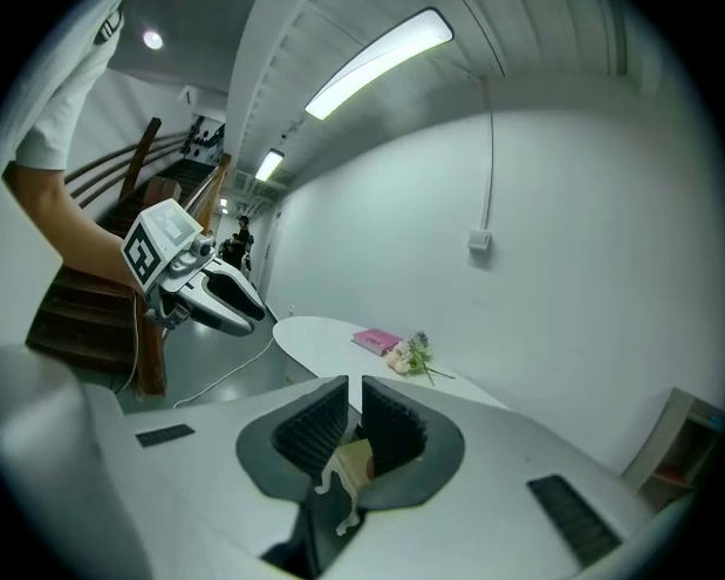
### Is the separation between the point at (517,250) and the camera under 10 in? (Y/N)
N.

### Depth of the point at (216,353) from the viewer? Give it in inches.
50.3 in.

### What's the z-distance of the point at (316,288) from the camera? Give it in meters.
1.564 m.

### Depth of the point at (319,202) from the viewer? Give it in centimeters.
180.9 cm.

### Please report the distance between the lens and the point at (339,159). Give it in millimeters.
1671 mm.

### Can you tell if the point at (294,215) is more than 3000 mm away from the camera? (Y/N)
N.

